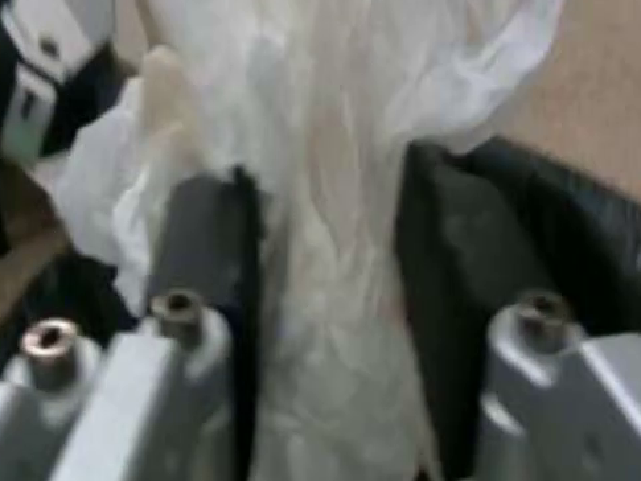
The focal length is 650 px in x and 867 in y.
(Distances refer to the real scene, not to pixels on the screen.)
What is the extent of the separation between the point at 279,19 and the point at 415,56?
26 mm

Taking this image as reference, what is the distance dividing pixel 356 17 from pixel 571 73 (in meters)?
1.013

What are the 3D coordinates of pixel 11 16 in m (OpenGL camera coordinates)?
(-0.095, 0.052, -0.189)

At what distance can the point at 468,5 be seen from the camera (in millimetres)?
120

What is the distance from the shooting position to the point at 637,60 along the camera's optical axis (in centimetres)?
107.4

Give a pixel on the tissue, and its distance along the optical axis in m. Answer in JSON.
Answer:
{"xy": [329, 89], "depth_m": 0.116}

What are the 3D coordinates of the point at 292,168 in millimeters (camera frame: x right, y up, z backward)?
(-5, 10, -116)

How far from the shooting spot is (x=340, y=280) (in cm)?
12.0

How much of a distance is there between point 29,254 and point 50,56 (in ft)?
1.933

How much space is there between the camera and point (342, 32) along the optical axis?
0.115 metres

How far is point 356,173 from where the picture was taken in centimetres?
11.9

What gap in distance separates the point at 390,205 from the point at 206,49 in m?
0.040

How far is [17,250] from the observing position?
730mm

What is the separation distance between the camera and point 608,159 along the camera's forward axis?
2.956ft

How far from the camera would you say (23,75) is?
0.191 metres
